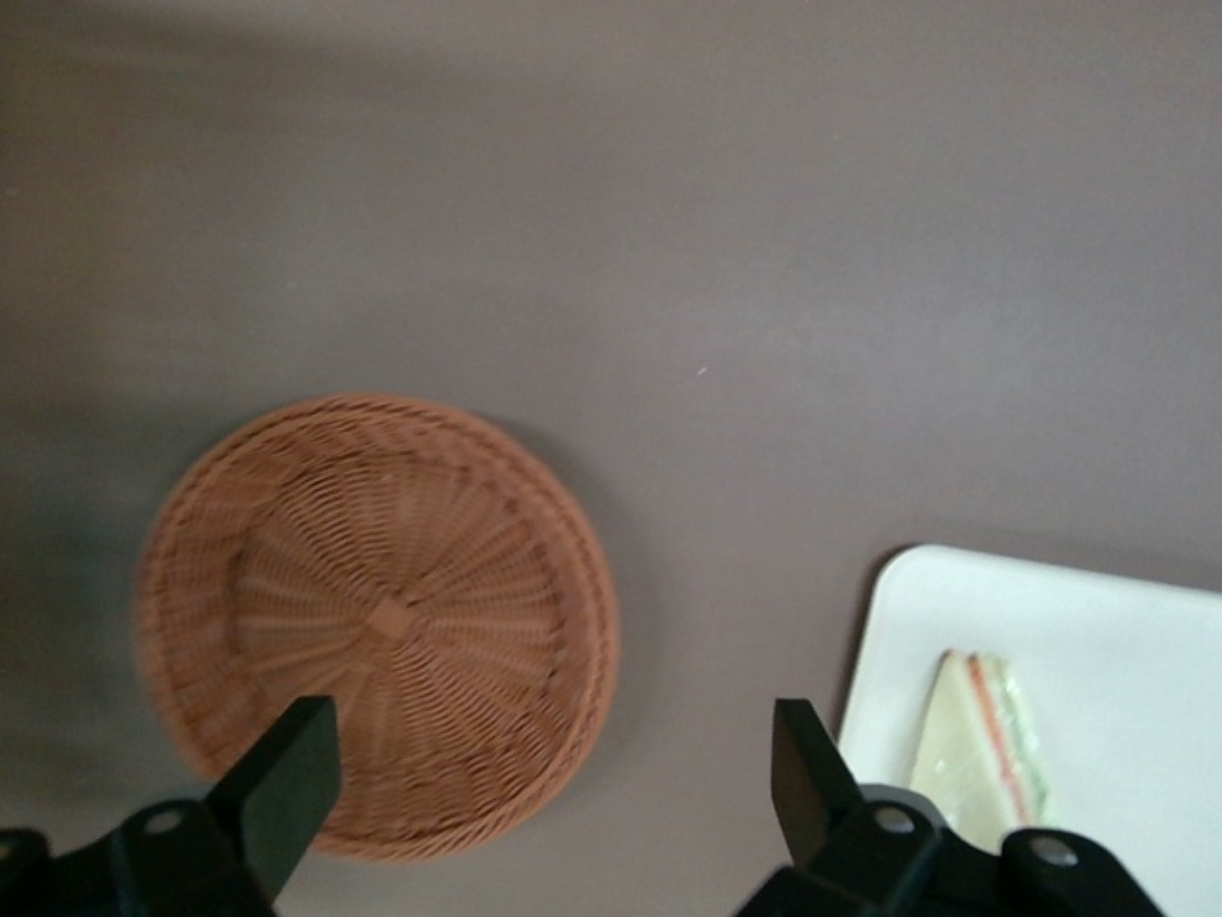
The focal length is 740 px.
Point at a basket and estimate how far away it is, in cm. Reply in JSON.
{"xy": [371, 553], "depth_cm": 47.5}
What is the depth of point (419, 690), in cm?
49.0
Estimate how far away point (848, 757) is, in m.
0.509
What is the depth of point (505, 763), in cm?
48.1
